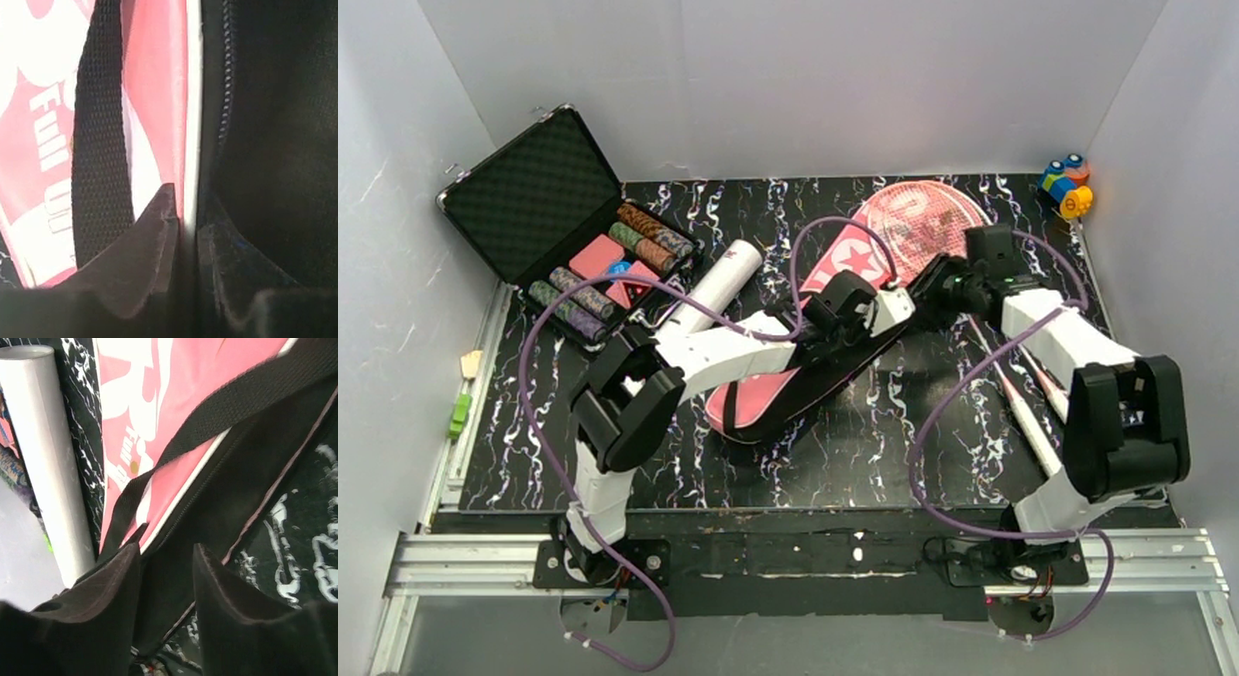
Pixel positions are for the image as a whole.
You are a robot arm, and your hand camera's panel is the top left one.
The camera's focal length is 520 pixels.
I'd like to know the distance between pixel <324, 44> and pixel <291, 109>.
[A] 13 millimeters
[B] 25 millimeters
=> [B] 25 millimeters
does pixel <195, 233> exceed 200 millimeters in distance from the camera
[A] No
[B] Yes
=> [A] No
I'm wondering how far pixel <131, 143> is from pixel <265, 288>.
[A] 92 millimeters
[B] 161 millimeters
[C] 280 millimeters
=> [A] 92 millimeters
